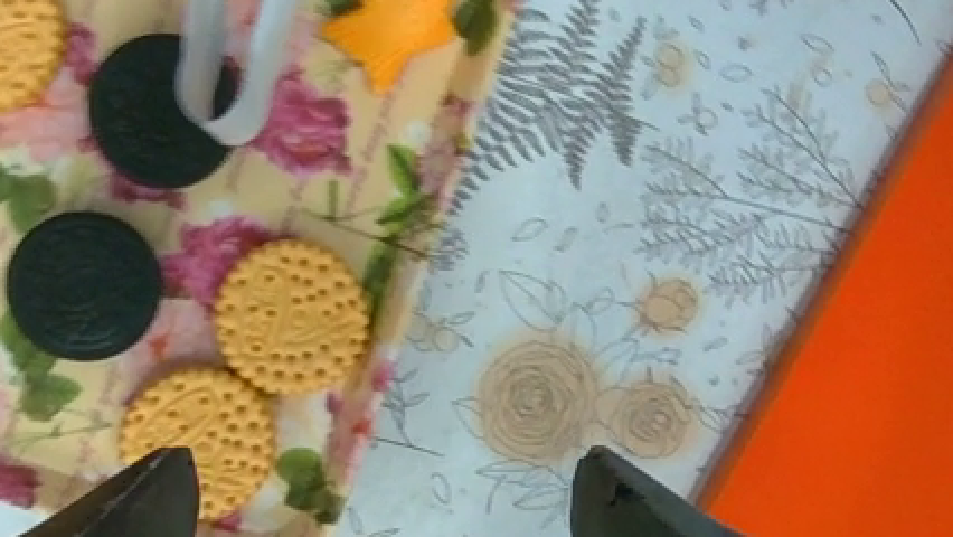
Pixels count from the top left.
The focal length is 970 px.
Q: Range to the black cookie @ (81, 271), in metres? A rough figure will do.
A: Roughly 0.29 metres.
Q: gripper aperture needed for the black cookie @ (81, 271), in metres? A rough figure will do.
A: 0.05 metres, roughly.
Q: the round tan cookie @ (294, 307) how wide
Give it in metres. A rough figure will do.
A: Just about 0.05 metres.
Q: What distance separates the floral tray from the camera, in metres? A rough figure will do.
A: I'd say 0.30 metres.
